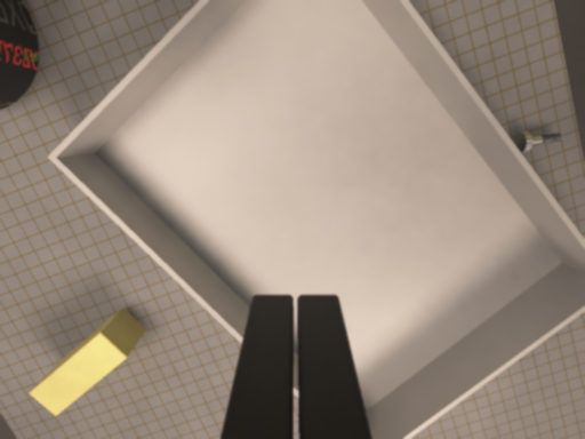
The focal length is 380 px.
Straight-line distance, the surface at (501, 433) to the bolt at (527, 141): 209 mm.
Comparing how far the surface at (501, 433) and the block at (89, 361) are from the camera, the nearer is the block at (89, 361).
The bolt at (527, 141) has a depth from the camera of 214 mm.
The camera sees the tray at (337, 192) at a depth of 227 mm.
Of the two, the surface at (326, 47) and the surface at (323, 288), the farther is the surface at (323, 288).
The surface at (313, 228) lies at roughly 232 mm from the camera.
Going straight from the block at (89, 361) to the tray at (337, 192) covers 175 mm.
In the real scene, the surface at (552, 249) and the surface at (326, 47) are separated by 188 mm, point to point.
